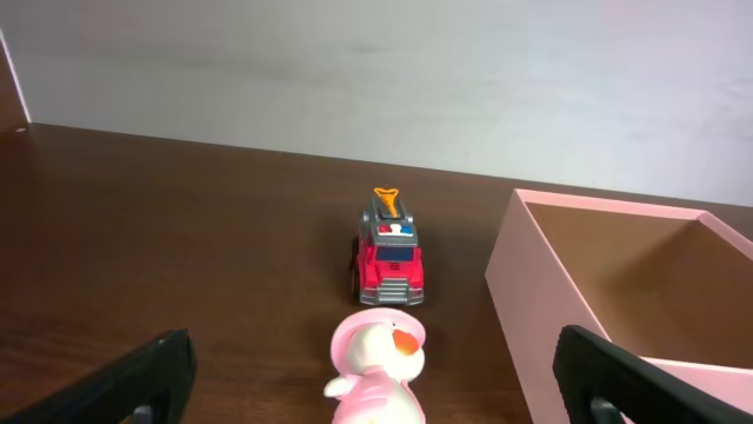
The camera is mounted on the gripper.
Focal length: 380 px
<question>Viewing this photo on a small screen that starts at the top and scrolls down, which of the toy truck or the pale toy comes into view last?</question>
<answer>the pale toy</answer>
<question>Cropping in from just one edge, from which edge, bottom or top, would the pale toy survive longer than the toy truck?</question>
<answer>top</answer>
